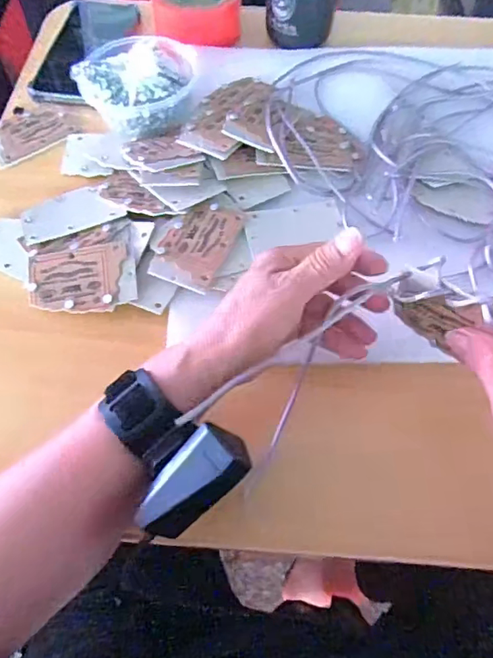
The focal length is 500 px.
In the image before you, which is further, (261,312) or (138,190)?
(138,190)

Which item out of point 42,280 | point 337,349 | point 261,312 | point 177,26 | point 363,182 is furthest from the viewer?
point 177,26

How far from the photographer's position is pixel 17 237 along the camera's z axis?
0.419 metres

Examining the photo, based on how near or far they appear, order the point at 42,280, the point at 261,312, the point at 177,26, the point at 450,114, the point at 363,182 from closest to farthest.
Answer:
the point at 261,312 → the point at 42,280 → the point at 363,182 → the point at 450,114 → the point at 177,26

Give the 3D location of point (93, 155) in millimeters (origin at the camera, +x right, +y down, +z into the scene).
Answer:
(-144, -163, 471)

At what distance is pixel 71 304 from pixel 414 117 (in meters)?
0.372

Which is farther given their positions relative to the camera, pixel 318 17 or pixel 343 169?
pixel 318 17

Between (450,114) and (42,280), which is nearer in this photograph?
(42,280)

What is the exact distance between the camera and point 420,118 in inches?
19.37

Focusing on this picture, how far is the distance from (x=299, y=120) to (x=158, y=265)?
0.679ft

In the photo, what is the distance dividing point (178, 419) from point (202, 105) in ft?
1.140

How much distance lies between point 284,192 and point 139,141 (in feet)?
0.475

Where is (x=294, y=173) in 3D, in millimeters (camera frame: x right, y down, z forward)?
(42, -136, 437)

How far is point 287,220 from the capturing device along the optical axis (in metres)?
0.430

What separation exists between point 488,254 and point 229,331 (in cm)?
24.8

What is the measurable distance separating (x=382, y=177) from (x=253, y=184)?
11.5cm

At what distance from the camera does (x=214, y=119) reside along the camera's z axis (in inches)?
18.41

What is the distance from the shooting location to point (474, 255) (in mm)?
411

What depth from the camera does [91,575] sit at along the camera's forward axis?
31.6 cm

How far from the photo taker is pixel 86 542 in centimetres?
31.6

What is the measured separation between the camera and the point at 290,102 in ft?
1.602

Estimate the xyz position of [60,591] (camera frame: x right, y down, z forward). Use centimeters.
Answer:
(-11.2, 15.8, 30.1)

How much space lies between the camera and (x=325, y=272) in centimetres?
29.6
